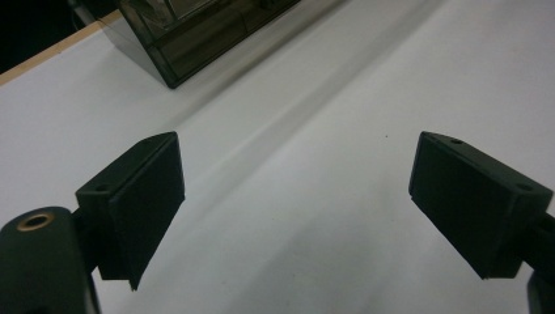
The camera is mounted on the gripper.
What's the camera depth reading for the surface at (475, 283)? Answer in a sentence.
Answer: It's 105 mm away.
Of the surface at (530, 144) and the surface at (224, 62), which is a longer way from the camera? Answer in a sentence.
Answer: It would be the surface at (224, 62).
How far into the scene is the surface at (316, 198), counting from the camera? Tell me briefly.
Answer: Maybe 141 mm.
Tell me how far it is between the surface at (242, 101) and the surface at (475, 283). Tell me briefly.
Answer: roughly 160 mm
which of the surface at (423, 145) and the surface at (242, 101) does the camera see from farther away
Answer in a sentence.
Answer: I think the surface at (242, 101).
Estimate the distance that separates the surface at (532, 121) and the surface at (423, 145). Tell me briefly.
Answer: Close to 94 mm.
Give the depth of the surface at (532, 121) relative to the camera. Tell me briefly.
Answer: Roughly 140 mm.
